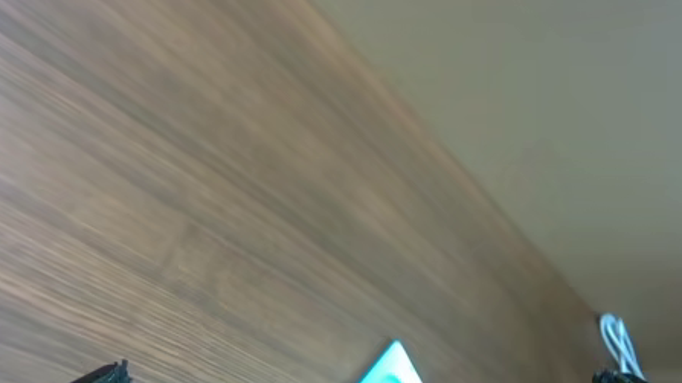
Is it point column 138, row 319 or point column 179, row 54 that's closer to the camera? Point column 138, row 319 is closer to the camera.
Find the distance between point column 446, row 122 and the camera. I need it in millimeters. 599 millimetres.
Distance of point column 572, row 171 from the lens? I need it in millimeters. About 597 millimetres.
